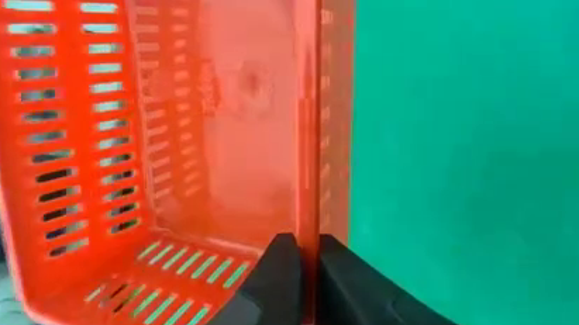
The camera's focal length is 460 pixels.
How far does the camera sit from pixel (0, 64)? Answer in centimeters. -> 16.1 centimeters.
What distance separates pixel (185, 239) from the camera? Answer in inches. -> 8.3 inches.
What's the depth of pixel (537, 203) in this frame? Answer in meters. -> 0.236 meters.
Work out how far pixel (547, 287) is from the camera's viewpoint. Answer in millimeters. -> 228 millimeters.
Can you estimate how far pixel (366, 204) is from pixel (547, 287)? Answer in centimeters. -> 11.0 centimeters.
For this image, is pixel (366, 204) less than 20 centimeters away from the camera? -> Nope.
